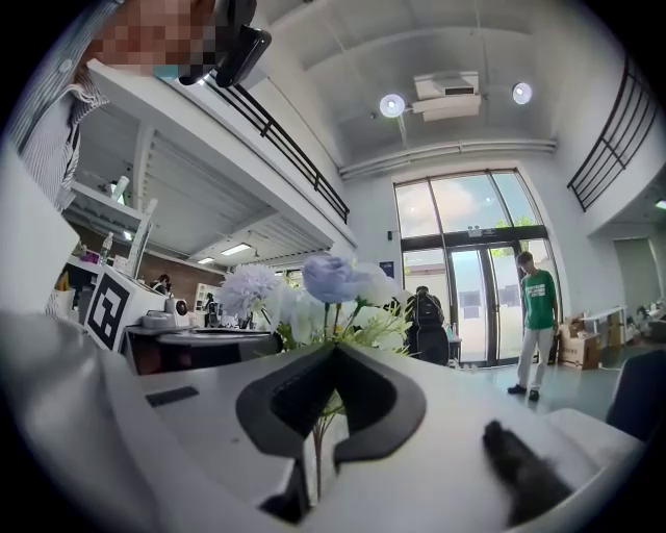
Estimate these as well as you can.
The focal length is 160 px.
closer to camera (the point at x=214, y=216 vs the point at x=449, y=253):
point at x=214, y=216
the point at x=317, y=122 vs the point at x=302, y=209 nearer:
point at x=302, y=209
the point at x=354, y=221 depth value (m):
3.94
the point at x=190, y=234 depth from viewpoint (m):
3.20
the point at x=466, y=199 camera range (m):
3.03
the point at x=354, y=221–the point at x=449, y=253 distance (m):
2.37
